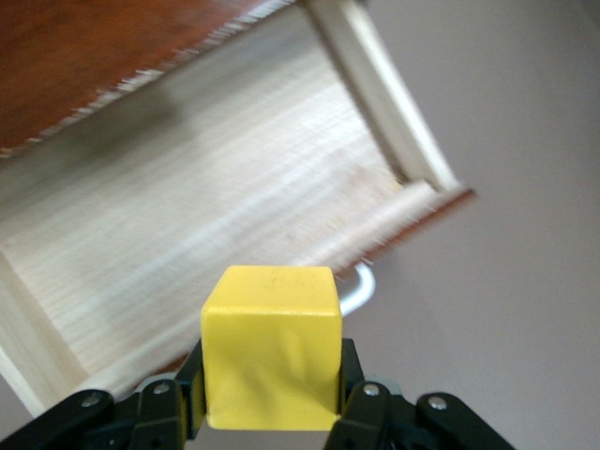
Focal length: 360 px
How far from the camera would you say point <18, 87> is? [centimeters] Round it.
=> That's 18 centimeters.
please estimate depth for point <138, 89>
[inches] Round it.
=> Its depth is about 10 inches.
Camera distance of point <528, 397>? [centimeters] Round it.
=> Depth: 43 centimeters.
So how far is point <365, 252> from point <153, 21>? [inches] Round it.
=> The distance is about 7 inches.
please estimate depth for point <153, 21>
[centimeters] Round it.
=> Around 19 centimeters.
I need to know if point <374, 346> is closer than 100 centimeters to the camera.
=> Yep.
